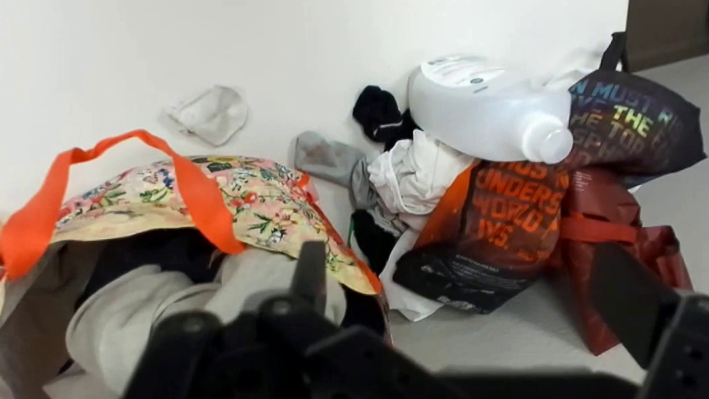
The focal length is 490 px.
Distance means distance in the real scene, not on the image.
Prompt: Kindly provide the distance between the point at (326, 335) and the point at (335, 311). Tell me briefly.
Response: 14.4 inches

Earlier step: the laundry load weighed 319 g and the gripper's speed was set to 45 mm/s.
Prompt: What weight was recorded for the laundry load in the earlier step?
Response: The laundry load weighed 319 g.

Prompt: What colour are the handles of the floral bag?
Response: Bright orange

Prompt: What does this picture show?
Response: An open floral bag filled with cloth items sits beside scattered socks and cloths, a translucent plastic jug and several other bags on a pale surface, with dark gripper parts in the foreground.

